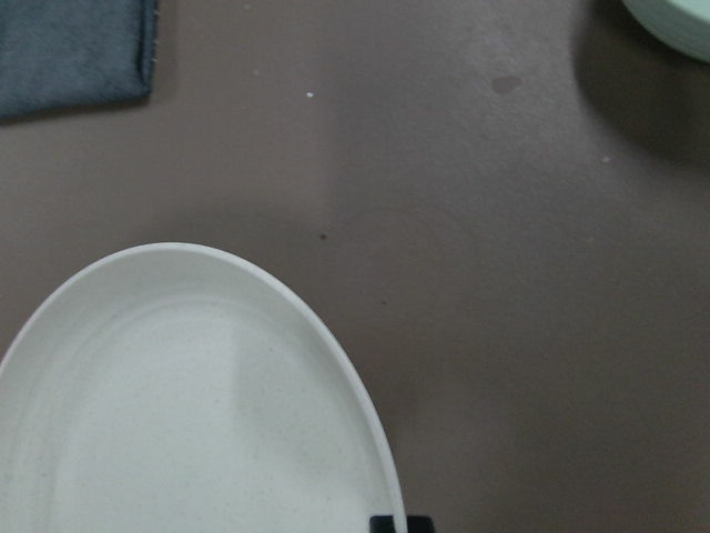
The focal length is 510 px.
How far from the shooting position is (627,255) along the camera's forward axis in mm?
220

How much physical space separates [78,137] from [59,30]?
0.067 m

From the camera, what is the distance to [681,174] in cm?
21.9

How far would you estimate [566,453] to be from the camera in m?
0.214

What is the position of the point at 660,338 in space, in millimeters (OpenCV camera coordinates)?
(126, 30, 212)

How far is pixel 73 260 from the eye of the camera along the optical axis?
0.954ft

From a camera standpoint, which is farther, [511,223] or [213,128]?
[213,128]

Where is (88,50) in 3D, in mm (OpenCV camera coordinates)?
(-156, -125, 298)

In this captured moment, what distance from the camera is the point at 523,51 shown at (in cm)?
24.5

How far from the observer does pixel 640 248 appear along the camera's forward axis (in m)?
0.219

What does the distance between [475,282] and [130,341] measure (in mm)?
155

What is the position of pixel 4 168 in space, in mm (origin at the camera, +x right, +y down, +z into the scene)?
(-216, -59, 314)

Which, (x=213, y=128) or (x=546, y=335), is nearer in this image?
(x=546, y=335)

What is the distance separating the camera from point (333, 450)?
0.194 metres

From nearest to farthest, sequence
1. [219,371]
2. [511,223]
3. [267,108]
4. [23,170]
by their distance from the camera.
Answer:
[219,371] < [511,223] < [267,108] < [23,170]

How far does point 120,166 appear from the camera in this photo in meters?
0.293

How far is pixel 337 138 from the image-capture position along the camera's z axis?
26.2 cm

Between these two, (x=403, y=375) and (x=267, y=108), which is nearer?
(x=403, y=375)

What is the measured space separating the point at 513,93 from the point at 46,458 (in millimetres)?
270

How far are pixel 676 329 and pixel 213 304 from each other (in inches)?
7.54

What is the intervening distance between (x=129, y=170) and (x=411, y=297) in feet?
0.578

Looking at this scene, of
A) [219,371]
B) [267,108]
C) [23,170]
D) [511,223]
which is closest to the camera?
[219,371]

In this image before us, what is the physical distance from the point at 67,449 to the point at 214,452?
0.075m
